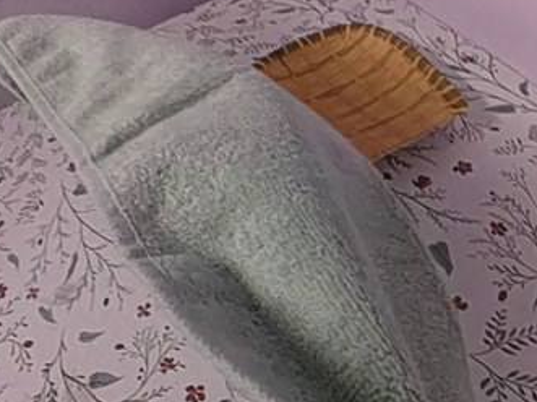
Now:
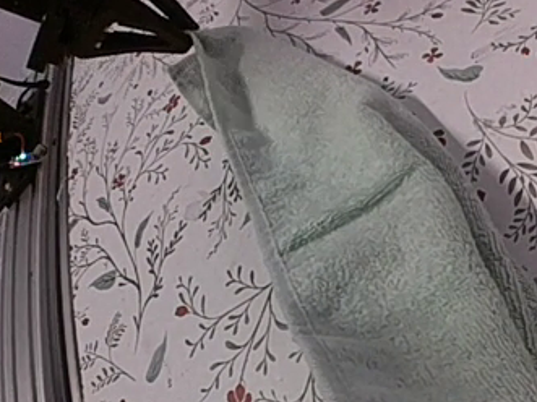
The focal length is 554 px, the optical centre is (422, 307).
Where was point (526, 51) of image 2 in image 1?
hidden
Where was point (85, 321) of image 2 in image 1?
out of view
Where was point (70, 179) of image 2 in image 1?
out of view
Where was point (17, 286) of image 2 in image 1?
out of view
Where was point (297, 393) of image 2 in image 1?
out of view
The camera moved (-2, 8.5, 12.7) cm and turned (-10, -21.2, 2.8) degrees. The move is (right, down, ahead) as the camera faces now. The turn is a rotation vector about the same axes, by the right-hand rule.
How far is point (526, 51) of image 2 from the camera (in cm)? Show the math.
In image 1: hidden, so can't triangulate
Estimated depth ≈ 28.3 cm
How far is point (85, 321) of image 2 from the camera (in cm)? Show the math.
In image 1: out of view, so can't triangulate
Estimated depth ≈ 34.5 cm
